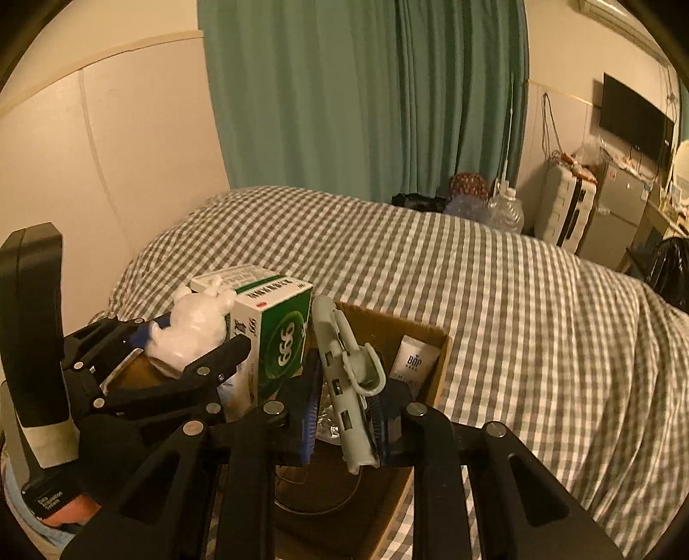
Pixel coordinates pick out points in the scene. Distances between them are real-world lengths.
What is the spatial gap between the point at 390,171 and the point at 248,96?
130.7cm

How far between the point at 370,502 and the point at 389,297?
0.247m

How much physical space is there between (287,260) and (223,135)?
47.5 centimetres

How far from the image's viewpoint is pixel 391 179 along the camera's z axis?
180.7cm

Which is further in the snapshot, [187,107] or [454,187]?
[454,187]

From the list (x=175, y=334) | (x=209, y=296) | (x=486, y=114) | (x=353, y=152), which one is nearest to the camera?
(x=175, y=334)

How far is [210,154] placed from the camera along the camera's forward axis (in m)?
0.565

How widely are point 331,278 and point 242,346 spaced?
9.13 inches

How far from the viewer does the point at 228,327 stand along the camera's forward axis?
0.173 metres

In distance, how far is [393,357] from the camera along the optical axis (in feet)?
0.724

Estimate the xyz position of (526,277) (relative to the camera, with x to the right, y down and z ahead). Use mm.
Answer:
(267, -17, 324)

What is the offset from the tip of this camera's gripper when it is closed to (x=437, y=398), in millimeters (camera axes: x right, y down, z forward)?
(56, 31, 18)

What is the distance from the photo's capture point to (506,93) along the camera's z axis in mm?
1214

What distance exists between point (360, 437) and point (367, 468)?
134 millimetres

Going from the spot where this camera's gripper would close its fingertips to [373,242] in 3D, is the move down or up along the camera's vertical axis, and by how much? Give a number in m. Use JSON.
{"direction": "up", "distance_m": 0.111}

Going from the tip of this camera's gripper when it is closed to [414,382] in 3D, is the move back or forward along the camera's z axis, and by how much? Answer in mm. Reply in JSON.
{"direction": "forward", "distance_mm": 63}

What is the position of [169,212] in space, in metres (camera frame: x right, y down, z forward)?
(-0.414, -0.182, 0.511)

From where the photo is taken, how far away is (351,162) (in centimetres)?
123.6

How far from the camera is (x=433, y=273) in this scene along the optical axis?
36.0 cm

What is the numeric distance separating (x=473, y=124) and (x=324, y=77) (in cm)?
128.8

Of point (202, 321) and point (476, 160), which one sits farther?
point (476, 160)

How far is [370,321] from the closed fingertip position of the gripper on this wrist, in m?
0.091

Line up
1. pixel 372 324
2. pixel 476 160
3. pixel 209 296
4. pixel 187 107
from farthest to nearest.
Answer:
1. pixel 476 160
2. pixel 187 107
3. pixel 372 324
4. pixel 209 296

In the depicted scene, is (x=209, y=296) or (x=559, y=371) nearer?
(x=209, y=296)

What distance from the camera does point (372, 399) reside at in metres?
0.089

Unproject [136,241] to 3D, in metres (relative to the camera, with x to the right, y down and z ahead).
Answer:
(-0.460, -0.105, 0.451)

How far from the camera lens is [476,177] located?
1.711 metres
